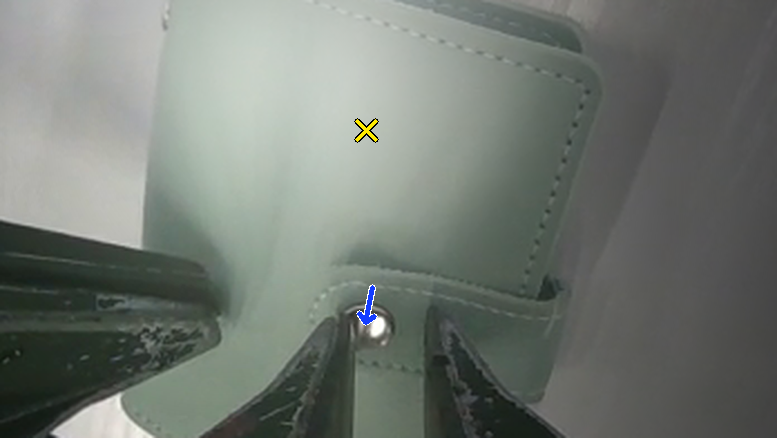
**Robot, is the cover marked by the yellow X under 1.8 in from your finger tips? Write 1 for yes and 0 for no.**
1

